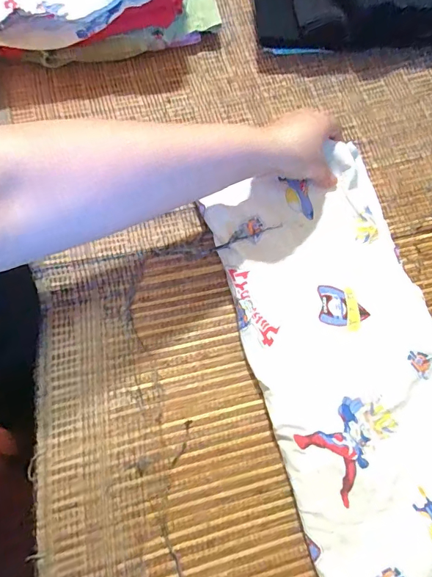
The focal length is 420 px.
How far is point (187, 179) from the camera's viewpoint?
0.311m

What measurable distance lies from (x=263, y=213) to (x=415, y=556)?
12.21 inches

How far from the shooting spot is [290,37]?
1.451ft

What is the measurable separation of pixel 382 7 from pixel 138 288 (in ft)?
1.271

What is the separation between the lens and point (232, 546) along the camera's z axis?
0.370m

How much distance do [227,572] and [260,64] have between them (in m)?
0.496

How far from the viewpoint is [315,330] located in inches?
15.86

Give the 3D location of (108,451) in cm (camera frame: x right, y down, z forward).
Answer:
(-8.9, 13.3, 37.0)

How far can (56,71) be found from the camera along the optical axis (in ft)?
1.472

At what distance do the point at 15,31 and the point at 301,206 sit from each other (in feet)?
1.059

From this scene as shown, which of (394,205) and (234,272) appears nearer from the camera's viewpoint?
(234,272)

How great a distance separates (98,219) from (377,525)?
327mm

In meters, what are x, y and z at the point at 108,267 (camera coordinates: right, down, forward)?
(-0.103, -0.021, 0.406)

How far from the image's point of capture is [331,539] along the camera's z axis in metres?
0.360

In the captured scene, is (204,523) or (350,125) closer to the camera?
(204,523)

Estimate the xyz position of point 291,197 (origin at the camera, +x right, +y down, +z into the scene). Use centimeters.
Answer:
(7.7, -9.3, 41.9)

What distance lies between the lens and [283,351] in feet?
1.289

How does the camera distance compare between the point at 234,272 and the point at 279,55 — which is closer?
the point at 234,272

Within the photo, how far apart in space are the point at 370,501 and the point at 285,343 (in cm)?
14.1

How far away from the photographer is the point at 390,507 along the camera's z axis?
0.370m

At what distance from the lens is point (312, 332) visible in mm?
402
